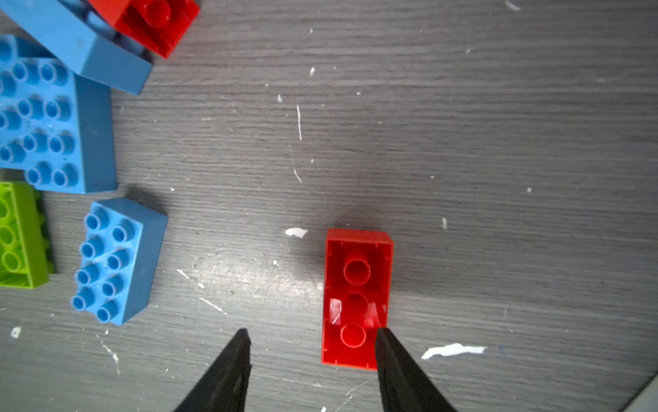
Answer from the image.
**Question:** If a card slides sideways across the lens and the red studded plastic brick located at (360, 251) is still visible after the light blue brick located at (56, 107) is hidden, which side did the card come from, right or left?
**Answer:** left

**Question:** If the light blue brick located at (56, 107) were pushed sideways toward the image's nearest edge, would it go left or right?
**Answer:** left

**Question:** If the gripper ignored the item closer to the image's bottom edge, which of the light blue brick located at (56, 107) or the red studded plastic brick located at (360, 251) would it pick?
**Answer:** the light blue brick

**Question:** Viewing this photo on a small screen that starts at the top and scrolls down, which of the red studded plastic brick located at (360, 251) or the light blue brick located at (56, 107) comes into view first?
**Answer:** the light blue brick

